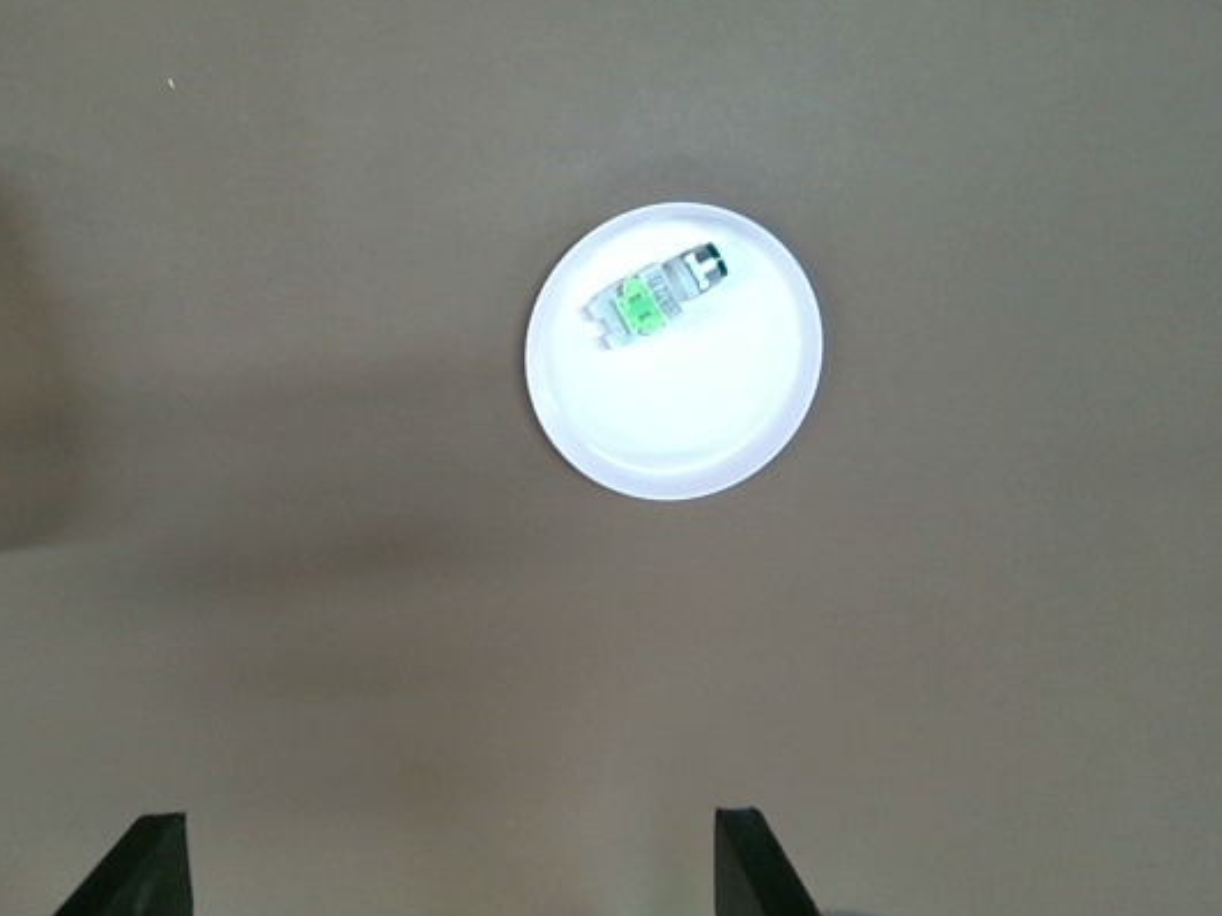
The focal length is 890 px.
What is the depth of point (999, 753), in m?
0.645
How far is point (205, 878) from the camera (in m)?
0.689
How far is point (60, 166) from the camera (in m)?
0.545
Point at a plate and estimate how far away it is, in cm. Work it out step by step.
Pixel: (677, 413)
Endpoints: (525, 352), (820, 352)
Size in the image = 820 − 525 = 295 px
Actual size ≈ 18.3 cm
Depth = focal length × actual size / size in the image = 890 × 18.3 / 295 = 55.2 cm
